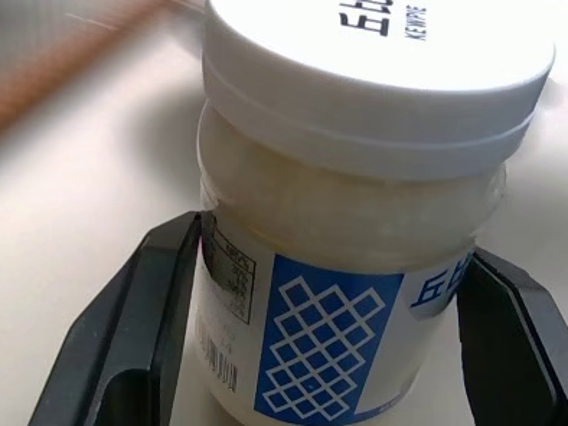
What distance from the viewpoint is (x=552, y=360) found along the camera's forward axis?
7.8 cm

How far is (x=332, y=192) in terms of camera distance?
80 millimetres

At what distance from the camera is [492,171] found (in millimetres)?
85

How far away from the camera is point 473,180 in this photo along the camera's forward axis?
0.271 ft

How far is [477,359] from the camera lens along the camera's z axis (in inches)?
3.97

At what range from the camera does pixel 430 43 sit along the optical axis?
0.256 ft

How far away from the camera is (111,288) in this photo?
85mm

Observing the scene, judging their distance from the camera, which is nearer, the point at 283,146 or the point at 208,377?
the point at 283,146

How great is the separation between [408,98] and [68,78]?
0.224 metres

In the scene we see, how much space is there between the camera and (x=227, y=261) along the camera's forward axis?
0.329 ft

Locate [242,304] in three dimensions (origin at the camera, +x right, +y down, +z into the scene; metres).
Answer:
(-0.007, 0.016, 0.103)

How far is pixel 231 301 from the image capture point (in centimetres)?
10.5

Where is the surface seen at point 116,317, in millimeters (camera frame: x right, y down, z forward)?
(-23, 14, 79)

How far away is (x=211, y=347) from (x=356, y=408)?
0.108 feet

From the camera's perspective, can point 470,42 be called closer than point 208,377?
Yes

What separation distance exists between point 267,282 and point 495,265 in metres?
0.041

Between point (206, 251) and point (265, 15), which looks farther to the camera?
point (206, 251)

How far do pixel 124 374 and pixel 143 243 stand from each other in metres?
0.032

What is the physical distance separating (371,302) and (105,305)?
4.1 cm

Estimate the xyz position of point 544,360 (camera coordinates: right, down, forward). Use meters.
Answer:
(0.036, 0.021, 0.079)
